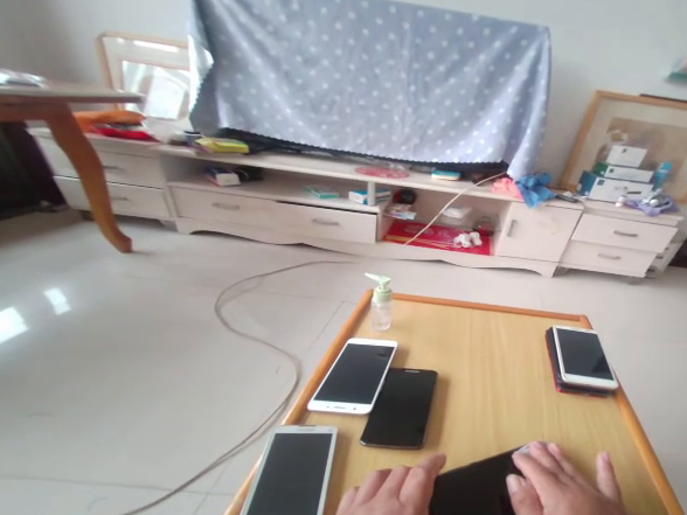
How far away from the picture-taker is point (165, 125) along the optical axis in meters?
2.174

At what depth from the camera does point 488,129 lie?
151.4cm

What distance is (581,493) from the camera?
0.260 meters

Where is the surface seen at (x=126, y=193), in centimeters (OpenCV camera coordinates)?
(-99.4, -40.5, 228.4)

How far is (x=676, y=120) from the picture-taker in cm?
142.0

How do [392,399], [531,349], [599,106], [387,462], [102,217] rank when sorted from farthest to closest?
[102,217] > [599,106] > [531,349] > [392,399] > [387,462]

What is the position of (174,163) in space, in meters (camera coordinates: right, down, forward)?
(-0.722, -0.565, 2.077)

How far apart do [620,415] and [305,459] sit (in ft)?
1.286

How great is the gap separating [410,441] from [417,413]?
0.043 m

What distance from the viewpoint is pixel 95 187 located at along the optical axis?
6.050ft

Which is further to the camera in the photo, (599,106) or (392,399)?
(599,106)

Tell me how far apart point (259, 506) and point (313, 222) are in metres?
1.626

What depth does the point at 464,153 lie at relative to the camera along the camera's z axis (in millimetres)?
1612

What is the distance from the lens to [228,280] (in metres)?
1.941

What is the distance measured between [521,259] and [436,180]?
0.646 m

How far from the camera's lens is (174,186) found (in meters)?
2.157

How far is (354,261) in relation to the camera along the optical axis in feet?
6.017

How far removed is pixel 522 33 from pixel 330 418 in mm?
1742

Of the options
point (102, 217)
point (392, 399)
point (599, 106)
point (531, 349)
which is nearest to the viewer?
point (392, 399)

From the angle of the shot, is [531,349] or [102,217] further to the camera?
[102,217]

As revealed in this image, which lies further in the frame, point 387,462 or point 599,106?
point 599,106

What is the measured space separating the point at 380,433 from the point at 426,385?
0.094m

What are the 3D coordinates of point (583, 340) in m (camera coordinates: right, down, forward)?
(0.374, 0.177, 0.509)
